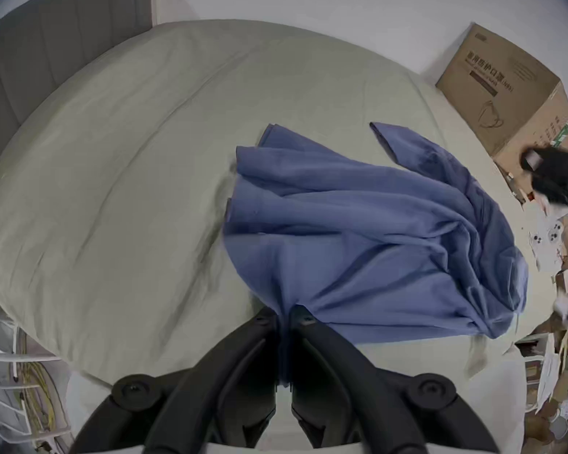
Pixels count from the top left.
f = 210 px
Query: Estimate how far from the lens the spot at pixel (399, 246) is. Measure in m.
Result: 0.19 m.
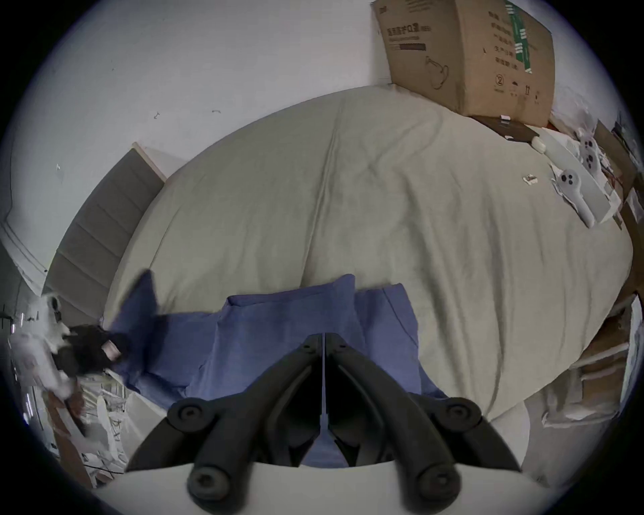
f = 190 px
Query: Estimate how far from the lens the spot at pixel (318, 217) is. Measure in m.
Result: 0.26 m.
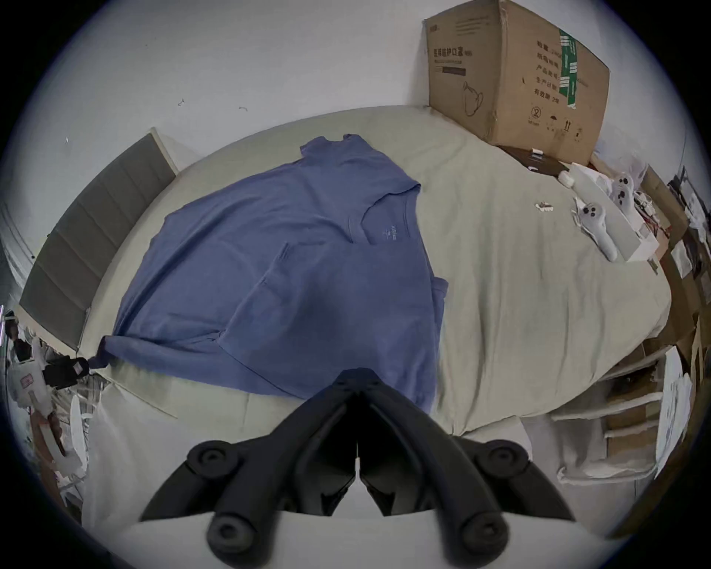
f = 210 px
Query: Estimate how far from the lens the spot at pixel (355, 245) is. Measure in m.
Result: 0.25 m.
